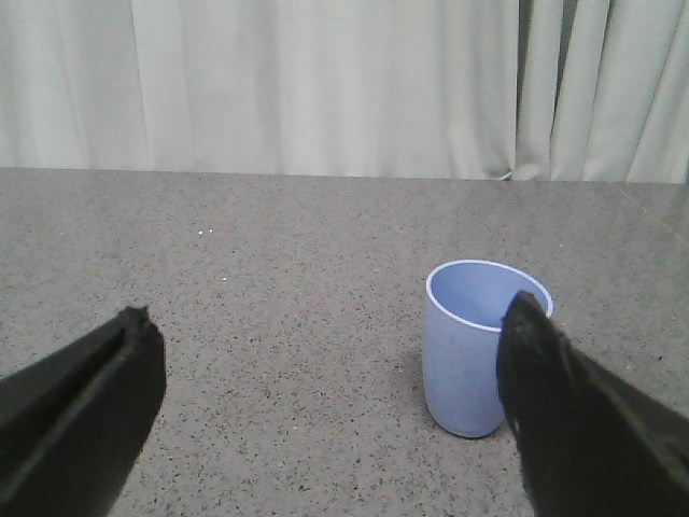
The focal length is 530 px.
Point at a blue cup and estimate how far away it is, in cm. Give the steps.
Pixel: (469, 293)
Edge pixels: (433, 417), (503, 265)
Size in the image = √((503 - 433)² + (417 - 265)²) = 167 px
Actual size ≈ 11.6 cm
Depth = focal length · actual size / size in the image = 530 · 11.6 / 167 = 36.8 cm
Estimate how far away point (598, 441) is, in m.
0.076
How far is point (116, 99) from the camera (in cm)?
70.5
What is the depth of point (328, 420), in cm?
37.6
